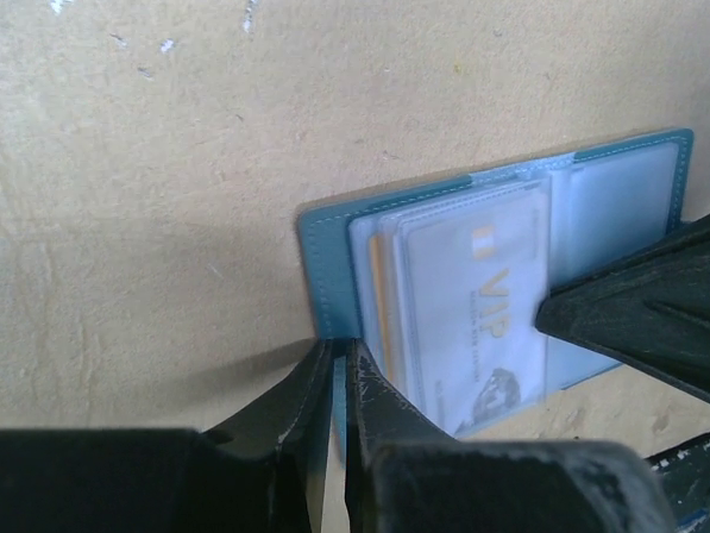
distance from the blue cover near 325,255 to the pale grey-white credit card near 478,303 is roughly 6.0 cm
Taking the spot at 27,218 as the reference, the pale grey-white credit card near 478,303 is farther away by 5.2 cm.
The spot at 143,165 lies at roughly 11.7 cm from the camera.
